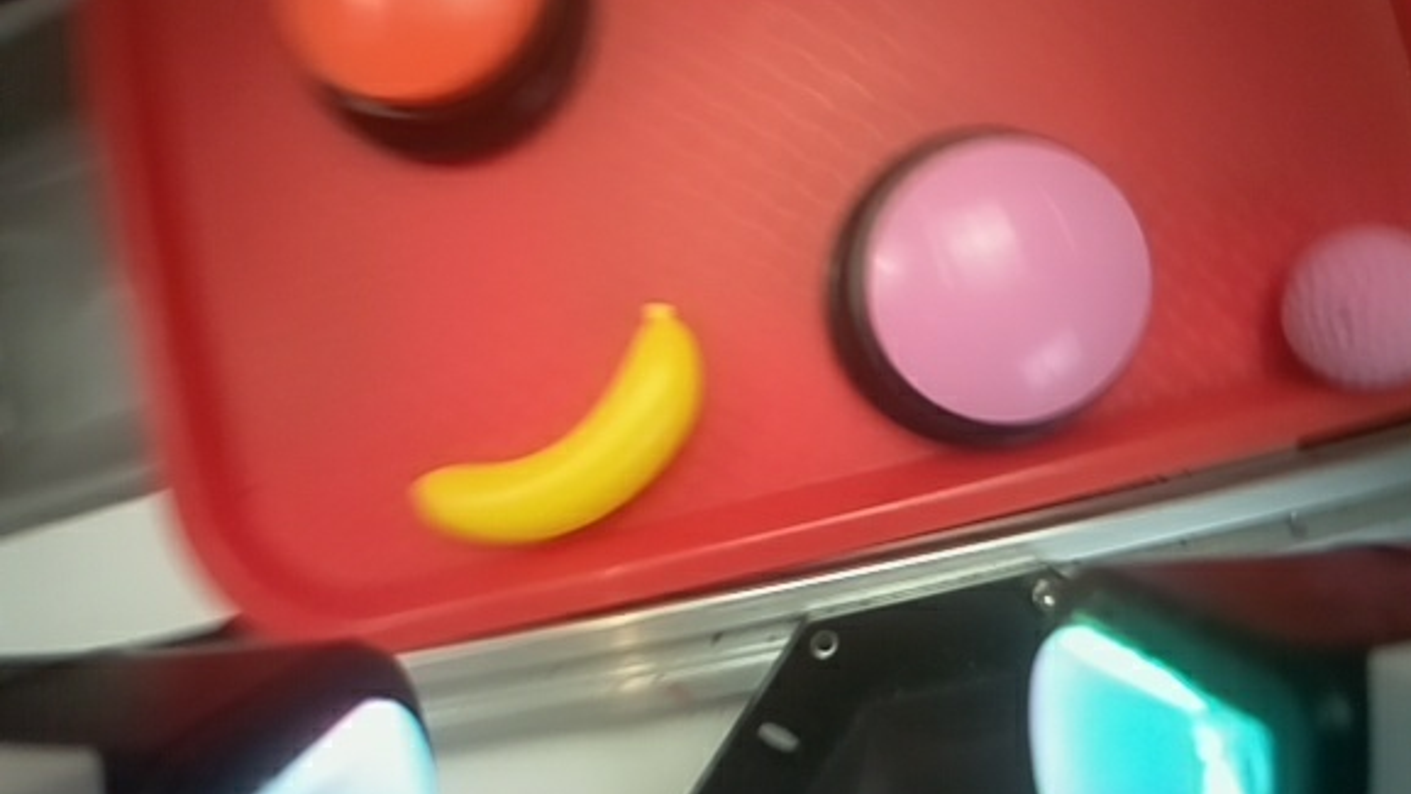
Trimming the picture strip by strip from its bottom, does the glossy yellow toy banana survive longer than the pink button at <1002, 282>? no
Is there more horizontal room between the pink ball and the left edge of the photo than between it and the right edge? yes
From the camera's own point of view, is the pink button at <1002, 282> toward its left or right? right
If the pink button at <1002, 282> tows the glossy yellow toy banana behind it, which way is the pair heading in the image, right or left? right
Measuring each object's horizontal distance from the right edge of the image, which is farther, the pink ball or the glossy yellow toy banana? the glossy yellow toy banana
